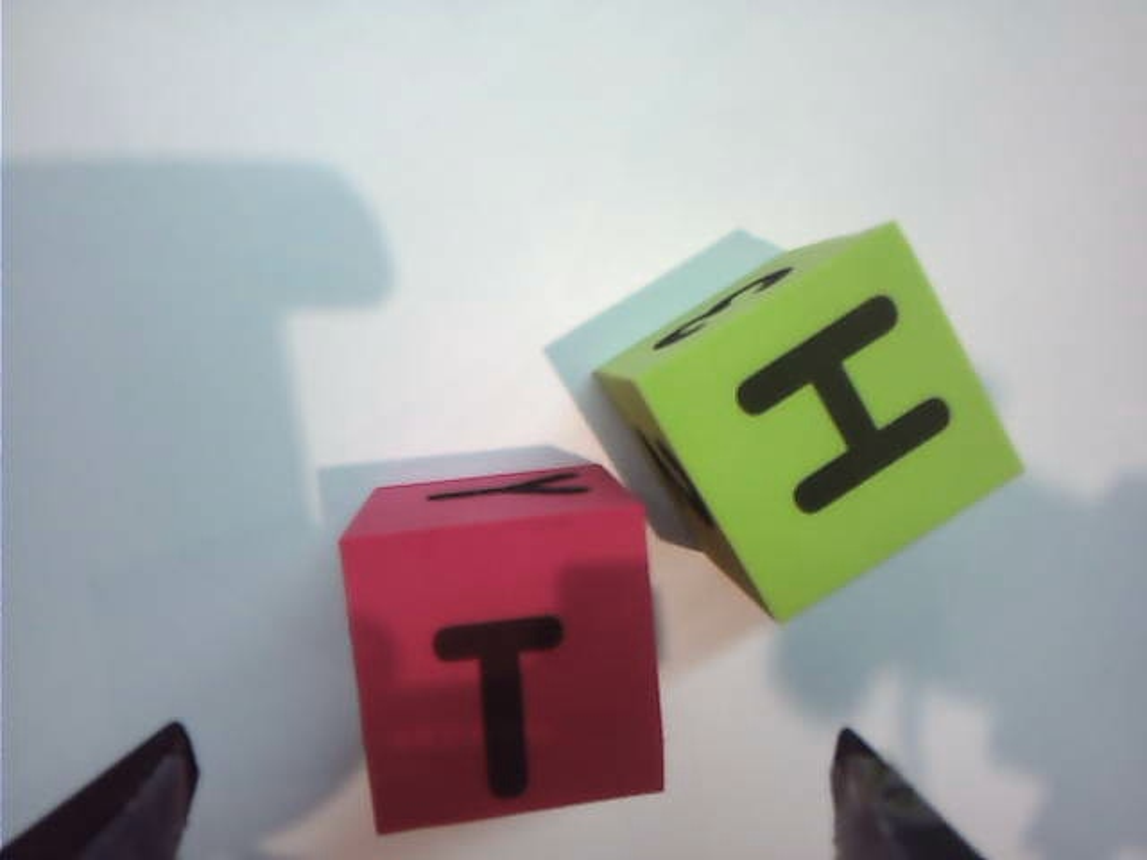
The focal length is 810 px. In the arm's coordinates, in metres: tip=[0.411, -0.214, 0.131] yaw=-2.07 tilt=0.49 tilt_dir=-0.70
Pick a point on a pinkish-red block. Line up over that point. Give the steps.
Pinkish-red block: at (499, 604)
Spot straight below the gripper: (506, 655)
Error right in the picture ≈ -0.001 m
Error up in the picture ≈ 0.008 m
Picture right, in the arm's axes = (cos(yaw), sin(yaw)) = (cos(-2.07), sin(-2.07)) = (-0.479, -0.878)
Picture up, in the arm's axes = (-sin(yaw), cos(yaw)) = (0.878, -0.479)
Move = error right · picture right + error up · picture up = -0.001 · (-0.479, -0.878) + 0.008 · (0.878, -0.479) = (0.008, -0.003) m
New position = tip + move = (0.411, -0.214) + (0.008, -0.003) = (0.419, -0.217) m
Distance to move = √(0.008² + (-0.003)²) = 0.009 m
Lined up before the move (within 0.02 m)? 0.009 < 0.02, so yes
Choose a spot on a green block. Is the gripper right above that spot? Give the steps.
Green block: at (814, 416)
Spot straight below the gripper: (506, 655)
Error right in the picture ≈ 0.051 m
Error up in the picture ≈ 0.040 m
Picture right, in the arm's axes = (cos(yaw), sin(yaw)) = (cos(-2.07), sin(-2.07)) = (-0.479, -0.878)
Picture up, in the arm's axes = (-sin(yaw), cos(yaw)) = (0.878, -0.479)
Move = error right · picture right + error up · picture up = 0.051 · (-0.479, -0.878) + 0.040 · (0.878, -0.479) = (0.011, -0.064) m
New position = tip + move = (0.411, -0.214) + (0.011, -0.064) = (0.422, -0.278) m
Distance to move = √(0.011² + (-0.064)²) = 0.065 m
Lined up (within 0.02 m)? 0.065 ≥ 0.02, so no
